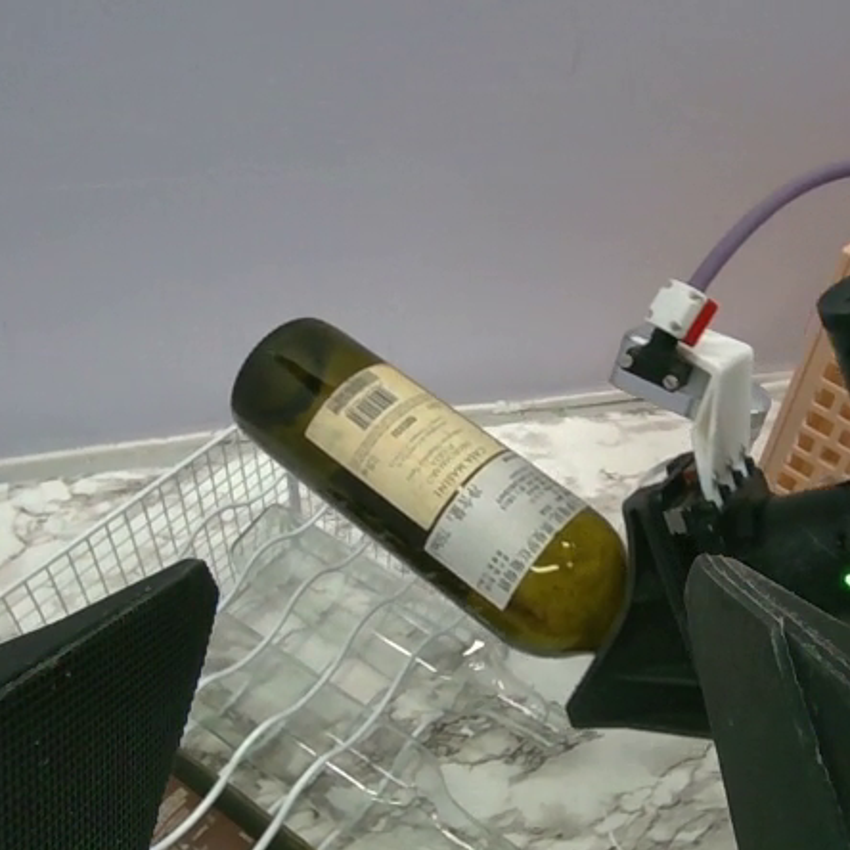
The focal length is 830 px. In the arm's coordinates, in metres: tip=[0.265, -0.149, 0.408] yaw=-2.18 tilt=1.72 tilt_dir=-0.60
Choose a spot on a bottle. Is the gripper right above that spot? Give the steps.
Bottle: pixel (479, 521)
Where the gripper would land: below the picture
Error right in the picture ~ 0.017 m
Error up in the picture ~ 0.146 m
Picture right, in the arm's axes = (cos(yaw), sin(yaw)) = (cos(-2.18), sin(-2.18)) = (-0.572, -0.820)
Picture up, in the arm's axes = (-sin(yaw), cos(yaw)) = (0.820, -0.572)
Move = error right * picture right + error up * picture up = 0.017 * (-0.572, -0.820) + 0.146 * (0.820, -0.572) = (0.110, -0.097) m
Target = tip + move = (0.265, -0.149) + (0.110, -0.097) = (0.375, -0.246) m
Distance to move = sqrt(0.110**2 + (-0.097)**2) = 0.147 m
Lined up (within 0.02 m)? 0.147 >= 0.02, so no
